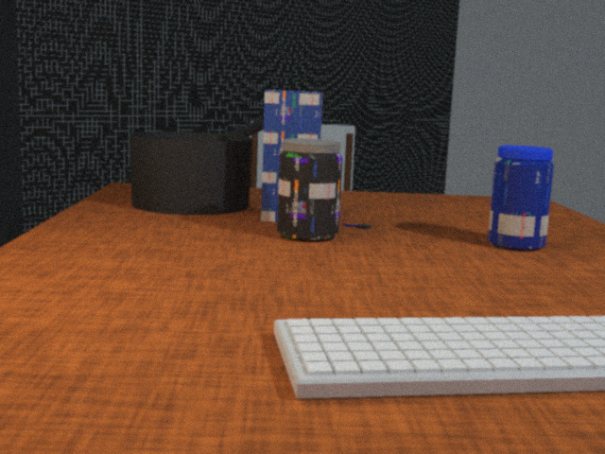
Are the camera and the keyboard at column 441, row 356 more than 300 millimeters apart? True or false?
true
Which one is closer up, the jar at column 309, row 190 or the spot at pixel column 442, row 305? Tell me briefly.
the spot at pixel column 442, row 305
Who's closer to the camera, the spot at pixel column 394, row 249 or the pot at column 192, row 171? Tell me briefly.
Going with the spot at pixel column 394, row 249.
